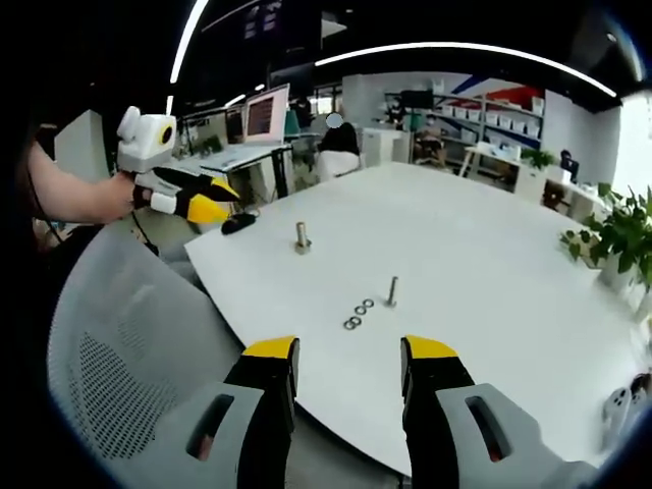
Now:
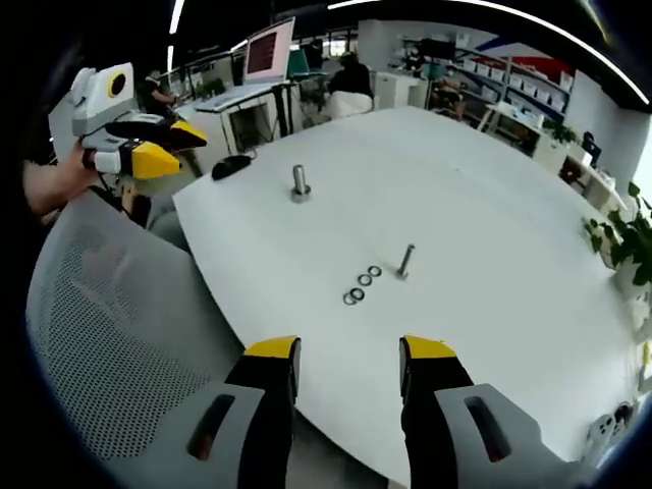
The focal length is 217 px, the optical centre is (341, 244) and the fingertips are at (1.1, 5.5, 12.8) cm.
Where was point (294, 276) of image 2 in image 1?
[301, 310]
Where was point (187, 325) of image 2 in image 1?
[208, 351]
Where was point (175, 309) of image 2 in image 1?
[195, 338]
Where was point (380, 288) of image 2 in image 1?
[374, 316]
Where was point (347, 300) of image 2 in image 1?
[347, 326]
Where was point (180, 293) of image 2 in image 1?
[200, 326]
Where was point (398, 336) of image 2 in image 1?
[399, 337]
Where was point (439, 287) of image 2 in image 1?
[424, 310]
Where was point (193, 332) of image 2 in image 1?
[213, 358]
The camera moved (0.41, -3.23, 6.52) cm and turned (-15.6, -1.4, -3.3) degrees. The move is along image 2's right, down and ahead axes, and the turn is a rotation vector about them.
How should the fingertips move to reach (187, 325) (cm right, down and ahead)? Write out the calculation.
In image 1: (208, 351)
Lens distortion: too large to triangulate
Depth ≈ 21.2 cm
Right of the camera ≈ -19.9 cm
Down from the camera ≈ 10.4 cm
Offset = (right, down, depth) − fingertips = (-19.9, 10.4, 21.2) − (1.1, 5.5, 12.8) = (-21.0, 4.9, 8.4) cm
Would the fingertips close on that exact spot? no
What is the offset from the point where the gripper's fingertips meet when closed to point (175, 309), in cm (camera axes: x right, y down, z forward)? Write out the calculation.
In image 1: (195, 338)
Lens distortion: too large to triangulate
Depth ≈ 21.0 cm
Right of the camera ≈ -21.6 cm
Down from the camera ≈ 8.4 cm
Offset = (right, down, depth) − fingertips = (-21.6, 8.4, 21.0) − (1.1, 5.5, 12.8) = (-22.7, 2.9, 8.2) cm
Would the fingertips close on that exact spot? no
